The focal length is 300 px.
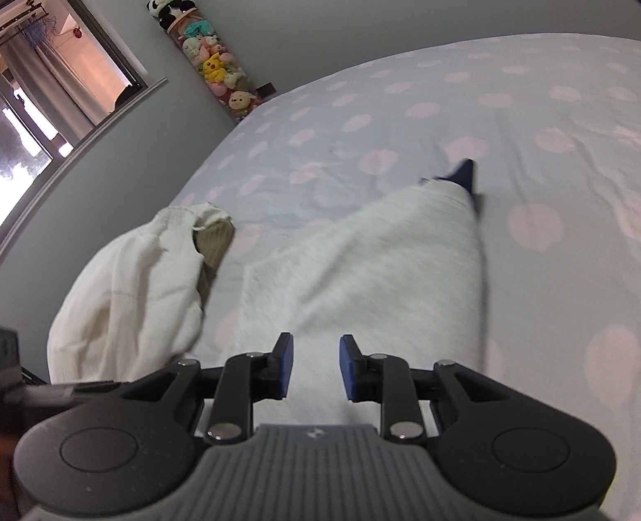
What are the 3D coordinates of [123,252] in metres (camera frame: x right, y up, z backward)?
(-0.321, 0.012, -0.427)

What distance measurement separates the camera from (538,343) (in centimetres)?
20.0

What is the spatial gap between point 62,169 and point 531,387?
1.921 m

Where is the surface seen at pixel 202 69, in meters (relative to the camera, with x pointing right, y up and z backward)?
(-0.862, 1.398, -1.818)

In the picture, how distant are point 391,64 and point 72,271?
1.707 metres

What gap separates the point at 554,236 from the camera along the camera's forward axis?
0.243 meters

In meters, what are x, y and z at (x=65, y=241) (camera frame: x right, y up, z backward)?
(-1.320, 0.099, -1.182)

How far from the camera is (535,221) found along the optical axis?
0.869 ft

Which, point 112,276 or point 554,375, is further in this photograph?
point 112,276

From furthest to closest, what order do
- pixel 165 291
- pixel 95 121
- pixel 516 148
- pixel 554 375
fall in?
pixel 95 121 > pixel 165 291 > pixel 516 148 > pixel 554 375

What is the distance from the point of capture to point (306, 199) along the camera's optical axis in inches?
19.61

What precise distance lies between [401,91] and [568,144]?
1.446 ft

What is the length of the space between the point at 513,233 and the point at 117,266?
539mm

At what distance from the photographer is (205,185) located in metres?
0.820

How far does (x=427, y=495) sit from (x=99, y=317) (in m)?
0.511

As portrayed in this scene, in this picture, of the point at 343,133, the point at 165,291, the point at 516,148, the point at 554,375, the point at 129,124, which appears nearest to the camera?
the point at 554,375

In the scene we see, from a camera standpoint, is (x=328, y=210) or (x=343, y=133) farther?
(x=343, y=133)

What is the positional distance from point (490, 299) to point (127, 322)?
463mm

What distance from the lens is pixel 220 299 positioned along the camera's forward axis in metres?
0.442

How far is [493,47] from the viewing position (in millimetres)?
620

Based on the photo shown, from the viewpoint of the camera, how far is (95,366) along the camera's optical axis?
0.363m

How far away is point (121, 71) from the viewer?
1.484 meters

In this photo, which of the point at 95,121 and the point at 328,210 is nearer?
the point at 328,210
